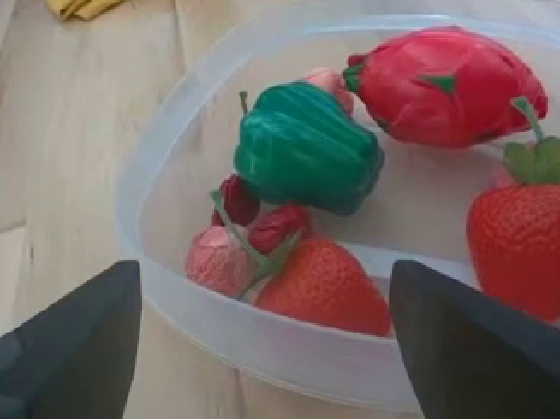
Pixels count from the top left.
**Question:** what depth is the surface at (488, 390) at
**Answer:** Roughly 8.0 cm.

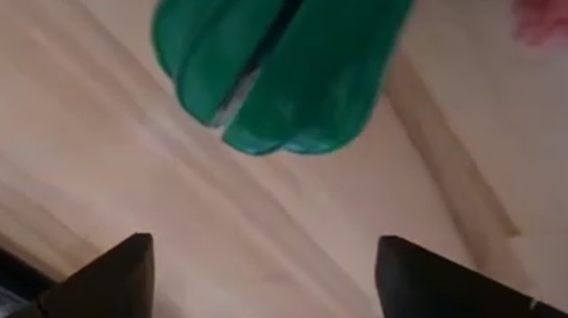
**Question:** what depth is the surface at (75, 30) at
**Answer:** Roughly 14.9 cm.

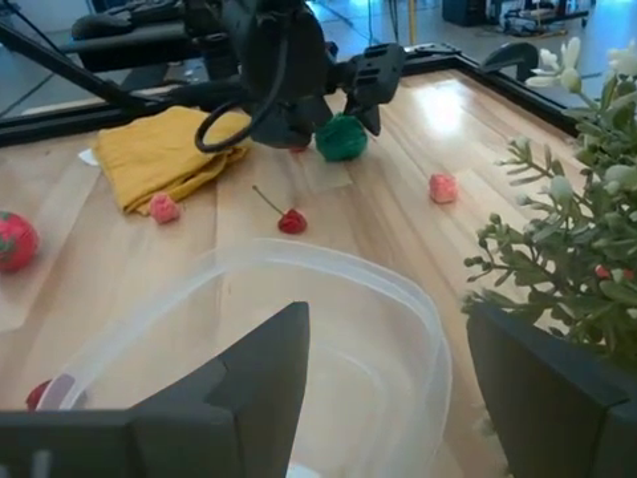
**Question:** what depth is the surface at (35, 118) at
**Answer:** Roughly 67.4 cm.

